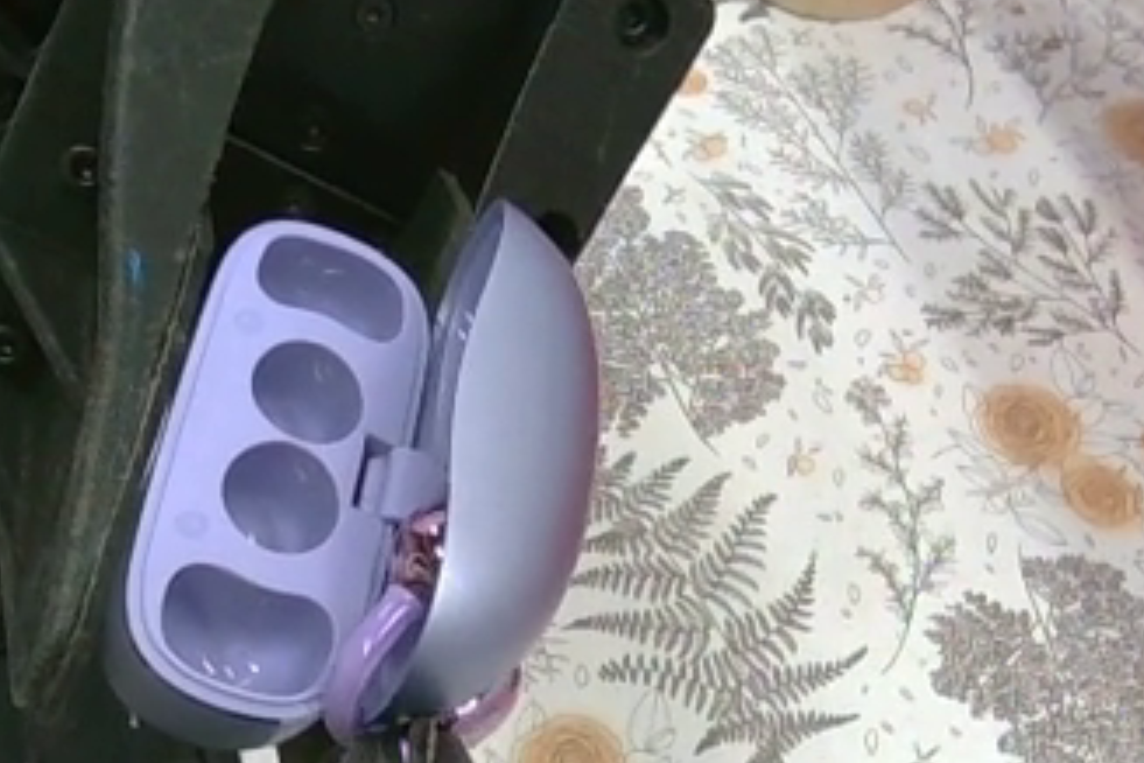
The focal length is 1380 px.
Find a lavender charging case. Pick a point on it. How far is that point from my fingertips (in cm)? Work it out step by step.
Where the fingertips would meet: at (408, 759), depth ≈ 14.9 cm
Lavender charging case: at (330, 418), depth ≈ 16.0 cm
Forward = object depth - fingertip depth = 16.0 - 14.9 = 1.1 cm
Right of the fingertips ≈ -0.9 cm
Down from the fingertips ≈ -3.8 cm
Straight-line distance = √(forward² + right² + down²) = √(1.1² + (-0.9)² + (-3.8)²) = 4.1 cm
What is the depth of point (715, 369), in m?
0.572
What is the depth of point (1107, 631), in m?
0.508
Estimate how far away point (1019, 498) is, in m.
0.536
